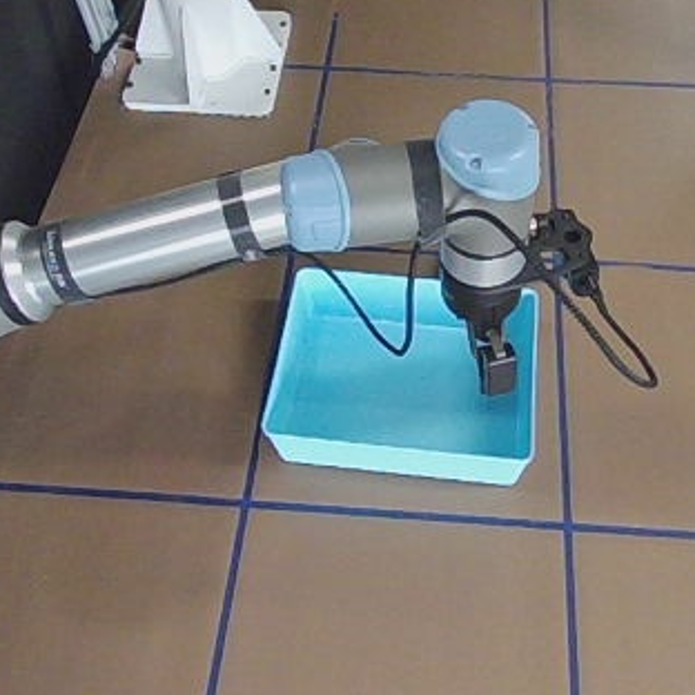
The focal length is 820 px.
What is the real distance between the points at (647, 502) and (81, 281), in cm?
71.6
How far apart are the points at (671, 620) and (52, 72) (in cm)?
136.0
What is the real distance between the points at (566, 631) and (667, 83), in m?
0.951
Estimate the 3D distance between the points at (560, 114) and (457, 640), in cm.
86.8
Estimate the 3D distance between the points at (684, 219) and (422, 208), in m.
0.804
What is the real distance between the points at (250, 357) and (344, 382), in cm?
13.8
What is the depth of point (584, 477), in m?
1.042
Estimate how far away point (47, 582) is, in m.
0.969
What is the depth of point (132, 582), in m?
0.970
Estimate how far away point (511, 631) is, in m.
0.938
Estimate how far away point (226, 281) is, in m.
1.215
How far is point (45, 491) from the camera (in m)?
1.033
